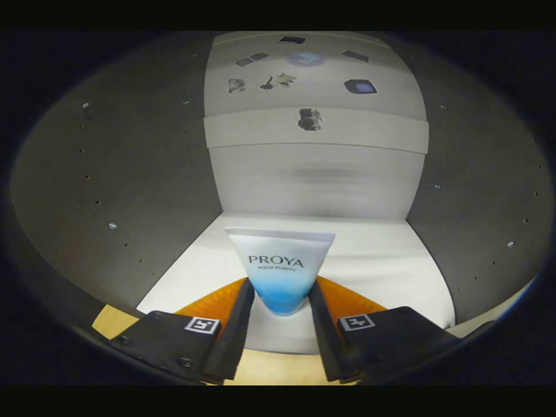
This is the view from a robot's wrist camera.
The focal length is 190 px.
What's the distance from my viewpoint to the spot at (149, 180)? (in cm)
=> About 19.9 cm
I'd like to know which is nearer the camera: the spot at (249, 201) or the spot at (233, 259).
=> The spot at (233, 259)
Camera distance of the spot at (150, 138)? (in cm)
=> About 18.7 cm
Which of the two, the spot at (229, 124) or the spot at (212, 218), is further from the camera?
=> The spot at (212, 218)
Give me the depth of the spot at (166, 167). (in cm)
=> About 22.6 cm
